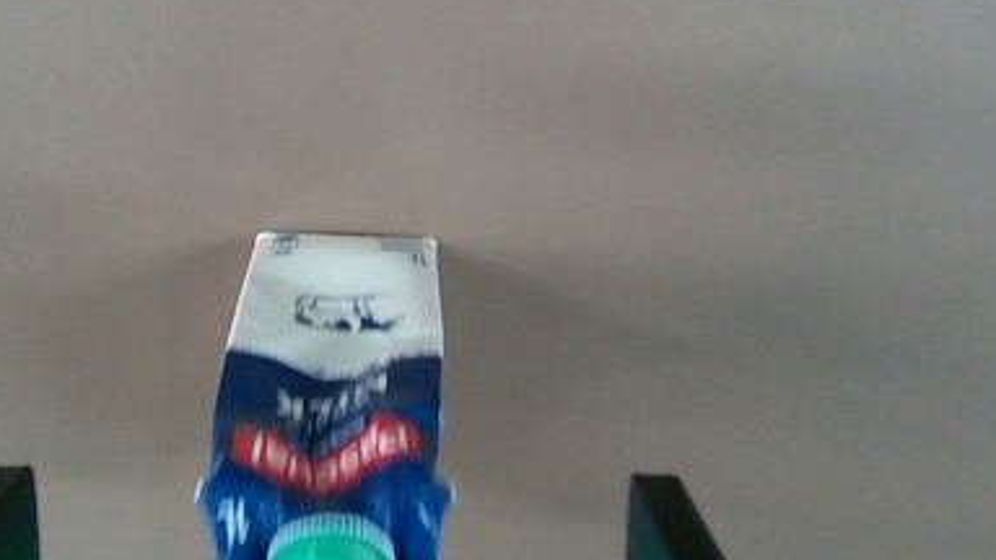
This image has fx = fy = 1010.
### is it lined up with the carton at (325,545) within 2.5 centimetres or not
nope

### Tell me how much farther the gripper must advance to line up with the carton. (Unit: centimeters) A rough figure will do. Just the number.
7

